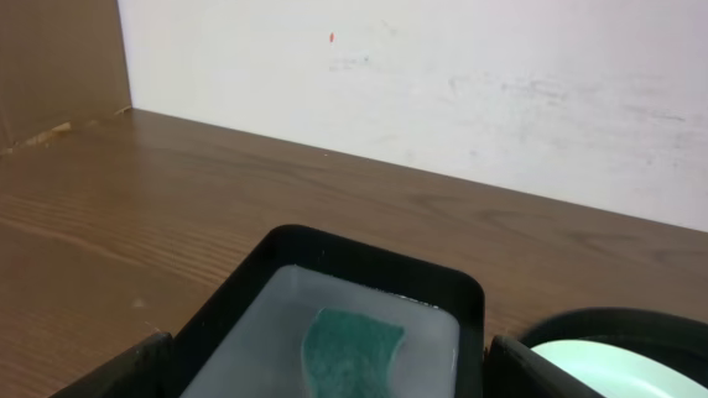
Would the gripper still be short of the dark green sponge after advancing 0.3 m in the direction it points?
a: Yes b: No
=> b
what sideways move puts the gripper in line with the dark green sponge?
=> right 0.013 m
